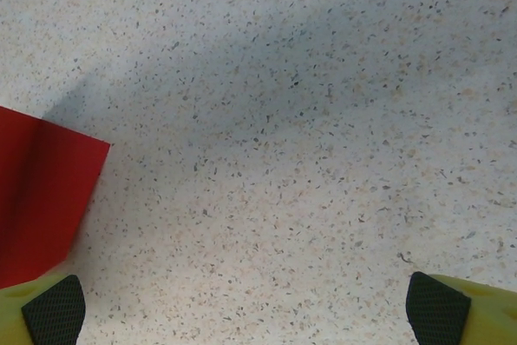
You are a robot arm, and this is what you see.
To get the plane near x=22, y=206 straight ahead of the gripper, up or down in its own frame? down
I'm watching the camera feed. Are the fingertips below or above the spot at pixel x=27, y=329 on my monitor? above
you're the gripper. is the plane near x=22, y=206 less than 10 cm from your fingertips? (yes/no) no
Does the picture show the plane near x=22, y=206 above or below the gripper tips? above
